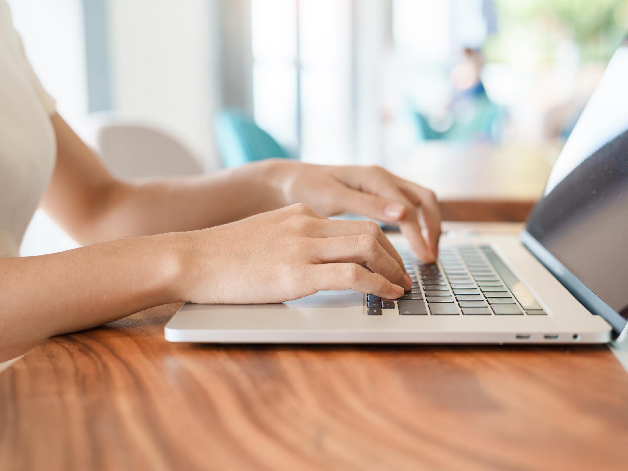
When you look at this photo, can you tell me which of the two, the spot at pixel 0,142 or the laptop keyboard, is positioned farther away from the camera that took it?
The spot at pixel 0,142
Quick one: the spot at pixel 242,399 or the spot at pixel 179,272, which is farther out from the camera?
The spot at pixel 179,272
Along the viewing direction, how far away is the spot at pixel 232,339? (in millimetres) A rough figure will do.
~374 millimetres
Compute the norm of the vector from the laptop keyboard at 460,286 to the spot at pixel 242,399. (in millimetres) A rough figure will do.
~162 millimetres
